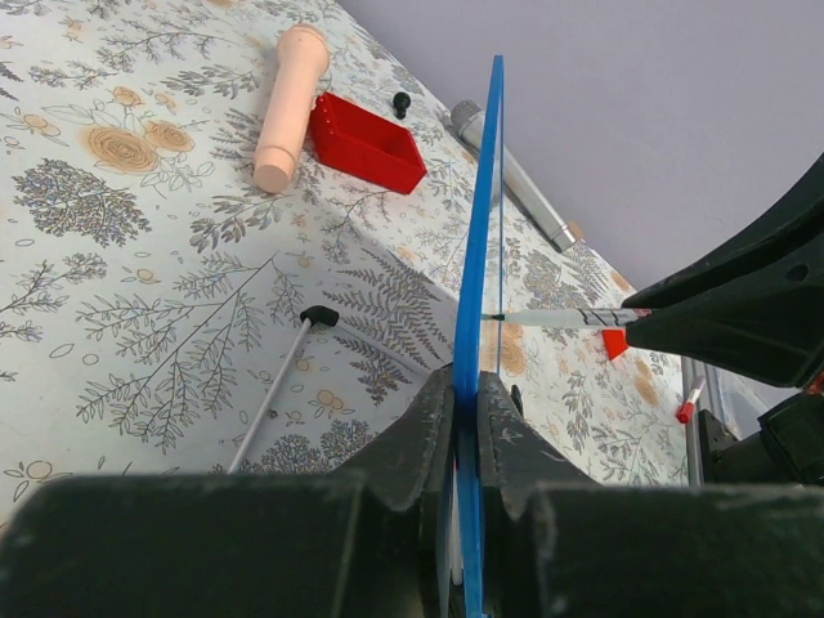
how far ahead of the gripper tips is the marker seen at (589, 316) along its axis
8.9 cm
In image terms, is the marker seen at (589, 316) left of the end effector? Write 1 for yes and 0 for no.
0
